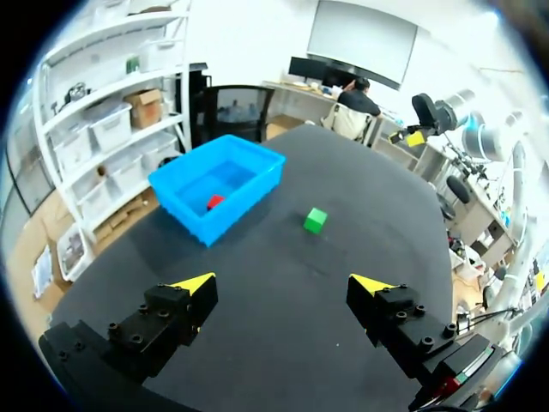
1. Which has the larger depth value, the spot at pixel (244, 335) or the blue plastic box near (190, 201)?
The blue plastic box near (190, 201).
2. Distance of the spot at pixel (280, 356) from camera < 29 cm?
Yes.
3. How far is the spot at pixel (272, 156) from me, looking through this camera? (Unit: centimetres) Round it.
37 cm.
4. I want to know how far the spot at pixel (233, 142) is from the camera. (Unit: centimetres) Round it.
40 cm.
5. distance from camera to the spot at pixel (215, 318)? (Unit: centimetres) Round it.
19 cm.
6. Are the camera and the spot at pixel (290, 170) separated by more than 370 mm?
Yes.
